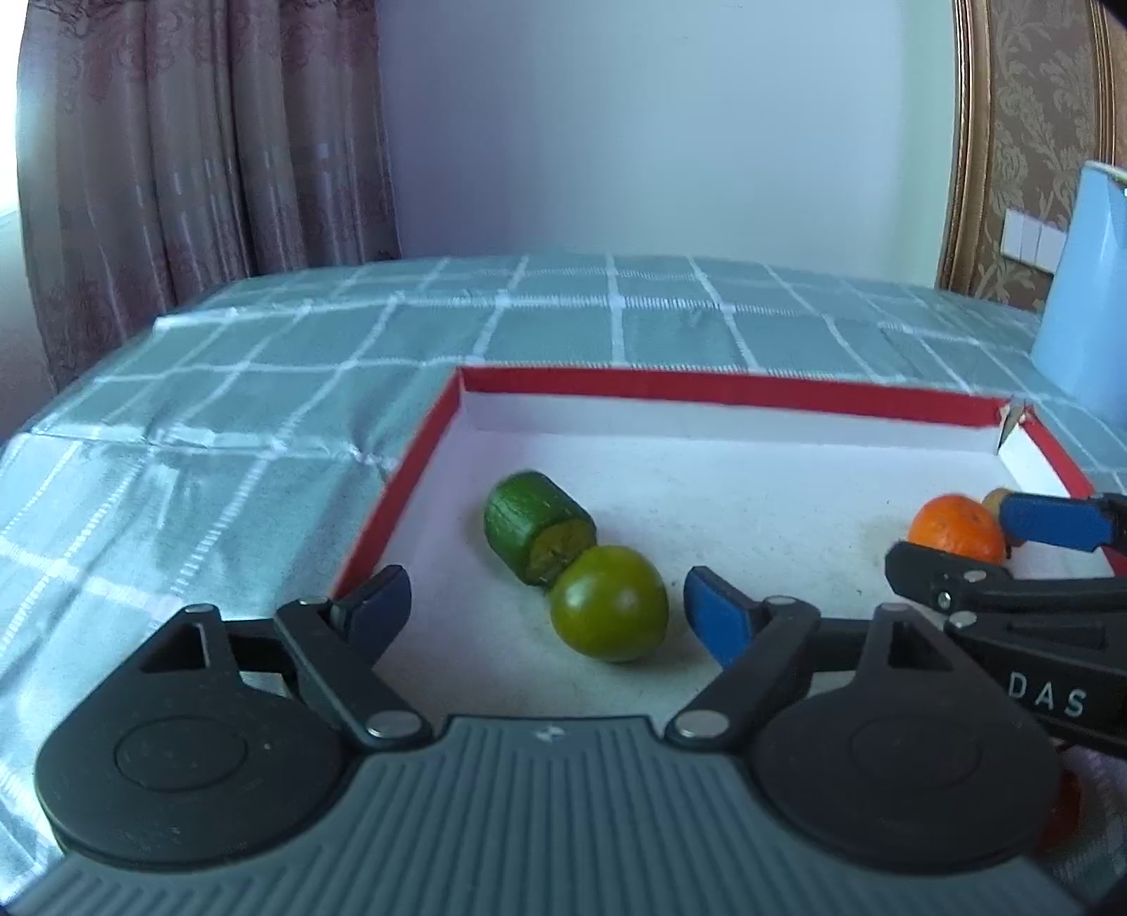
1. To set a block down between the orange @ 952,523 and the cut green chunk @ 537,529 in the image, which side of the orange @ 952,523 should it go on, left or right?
left
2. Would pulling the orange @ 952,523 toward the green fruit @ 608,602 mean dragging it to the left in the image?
yes
